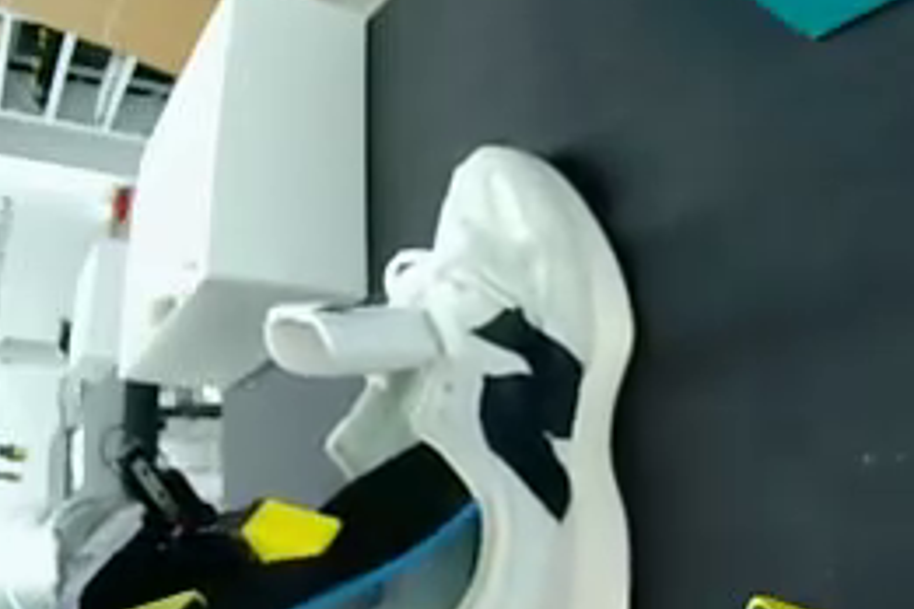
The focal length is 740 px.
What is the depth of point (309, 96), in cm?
62.1
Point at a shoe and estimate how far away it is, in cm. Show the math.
Position in the image: (502, 379)
Edge pixels: (337, 463), (622, 379)
Span in the image = √((622 − 337)² + (463 − 379)²) = 297 px
True span ≈ 14.9 cm
Distance = focal length × true span / span in the image = 740 × 14.9 / 297 = 37.1 cm
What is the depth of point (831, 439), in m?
0.277
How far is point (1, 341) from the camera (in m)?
3.504
